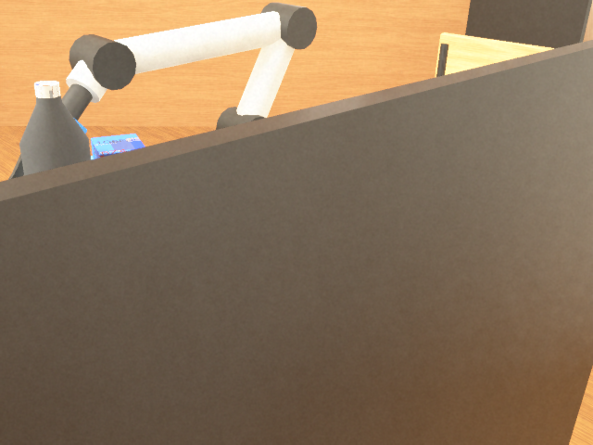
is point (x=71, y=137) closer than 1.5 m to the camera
yep
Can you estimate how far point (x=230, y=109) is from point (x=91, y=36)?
Straight-line distance, point (x=91, y=36) to point (x=230, y=109): 0.33 m.
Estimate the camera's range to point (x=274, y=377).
The distance from the camera to point (x=274, y=377) is 0.42 m.
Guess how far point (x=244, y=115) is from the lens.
The camera is separated from point (x=244, y=115) by 1.34 m.
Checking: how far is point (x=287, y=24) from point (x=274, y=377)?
The straight-line distance between point (x=287, y=24) and point (x=274, y=377) is 1.01 m.
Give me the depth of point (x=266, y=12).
The camera is separated from point (x=266, y=12) by 1.34 m.
